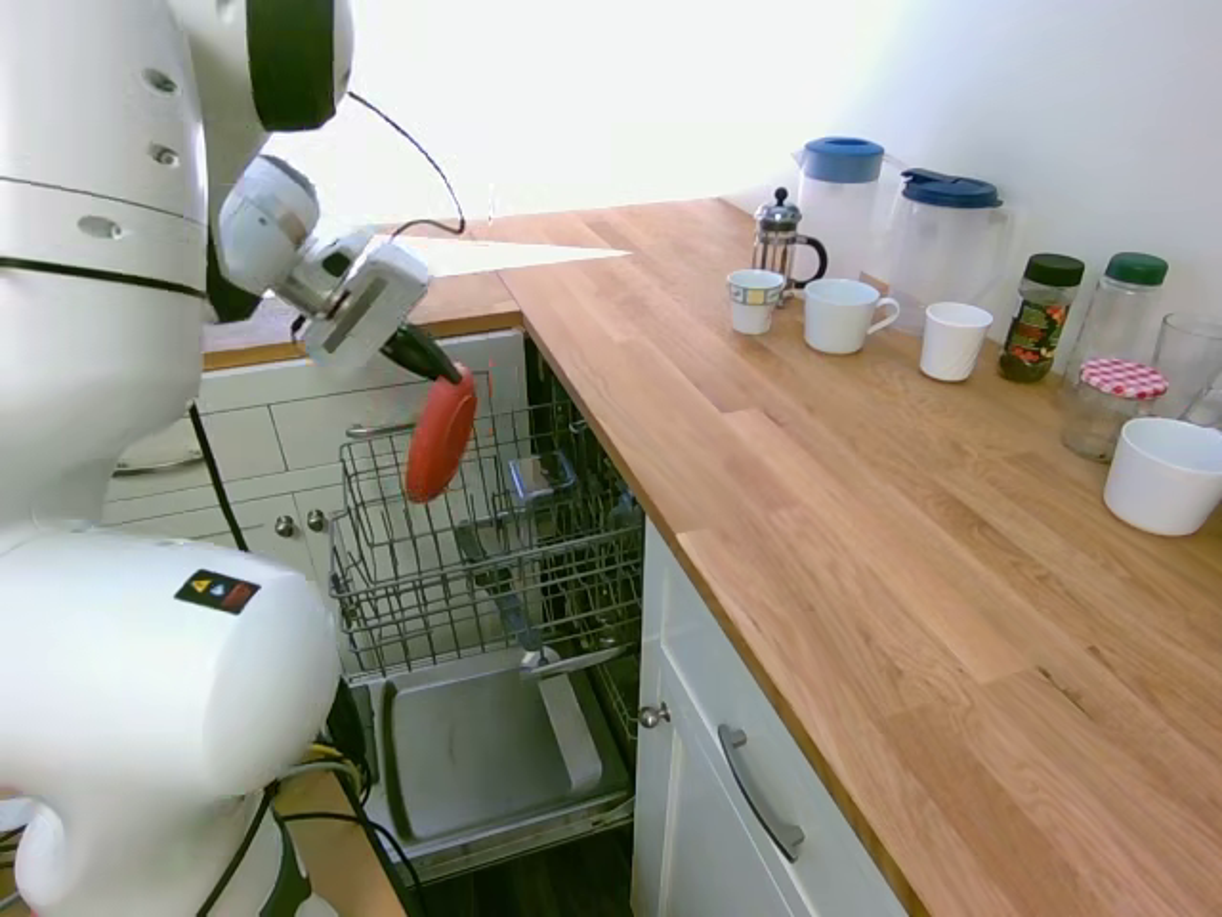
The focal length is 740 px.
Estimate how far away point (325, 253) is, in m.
0.821
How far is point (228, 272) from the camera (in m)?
0.686
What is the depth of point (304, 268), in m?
0.814
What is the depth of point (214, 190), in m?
0.575
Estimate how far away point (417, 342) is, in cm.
89.4
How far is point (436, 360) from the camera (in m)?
0.912
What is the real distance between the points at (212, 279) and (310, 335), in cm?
22.6
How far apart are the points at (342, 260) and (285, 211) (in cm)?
9.2
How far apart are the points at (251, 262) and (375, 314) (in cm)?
17.1
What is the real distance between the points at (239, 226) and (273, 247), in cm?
3.5
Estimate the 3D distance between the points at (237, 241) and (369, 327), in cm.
19.7
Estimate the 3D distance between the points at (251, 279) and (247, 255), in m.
0.023
